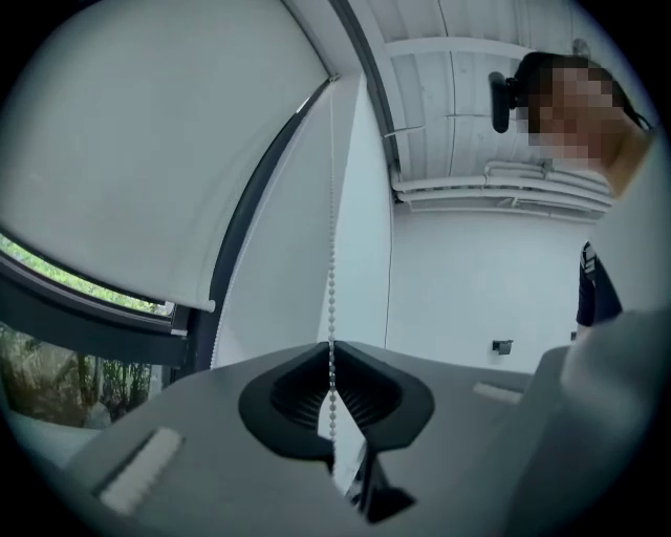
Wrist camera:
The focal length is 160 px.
**What's the depth to point x=336, y=238 in cm? Just the number.**
21.7

**What's the range from the camera to point x=219, y=297 in cm? Just the number.**
27.3

**I want to know how far point x=430, y=263 is from the camera. Measure in cm. Just the number.**
157.9

